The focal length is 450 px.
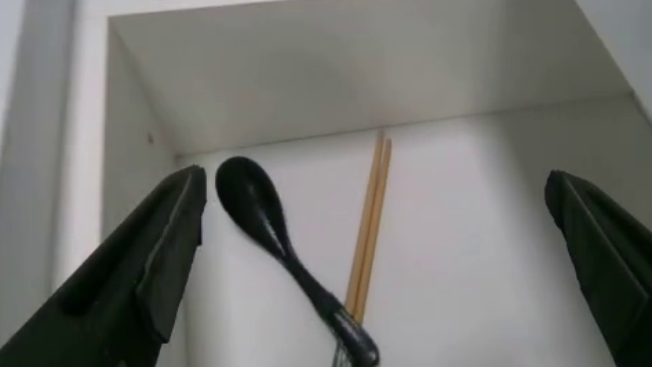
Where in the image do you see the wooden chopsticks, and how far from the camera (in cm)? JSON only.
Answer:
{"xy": [368, 235], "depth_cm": 33.4}

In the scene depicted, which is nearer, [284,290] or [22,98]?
[22,98]

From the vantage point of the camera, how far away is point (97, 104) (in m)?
0.23

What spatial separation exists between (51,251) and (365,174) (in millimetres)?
232

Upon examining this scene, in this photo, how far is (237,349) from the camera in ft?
0.97

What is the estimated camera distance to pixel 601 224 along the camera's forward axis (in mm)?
99

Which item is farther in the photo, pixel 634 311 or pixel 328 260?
pixel 328 260

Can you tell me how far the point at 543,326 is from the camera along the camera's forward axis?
12.08 inches

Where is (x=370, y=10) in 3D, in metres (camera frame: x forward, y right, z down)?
(0.281, 0.027, -0.108)

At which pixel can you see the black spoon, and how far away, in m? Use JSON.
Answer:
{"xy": [286, 257], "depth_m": 0.319}

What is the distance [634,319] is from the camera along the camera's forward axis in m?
0.09

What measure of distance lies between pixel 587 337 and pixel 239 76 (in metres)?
0.30

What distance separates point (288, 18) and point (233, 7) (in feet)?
0.11

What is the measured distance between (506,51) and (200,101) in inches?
8.81

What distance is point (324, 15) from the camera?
28.0cm

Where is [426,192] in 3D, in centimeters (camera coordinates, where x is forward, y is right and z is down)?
(35.8, 8.0, 0.7)

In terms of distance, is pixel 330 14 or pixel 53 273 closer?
pixel 53 273

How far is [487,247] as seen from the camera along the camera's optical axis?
0.34 m

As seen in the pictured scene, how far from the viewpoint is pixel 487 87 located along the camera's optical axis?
35.7 centimetres
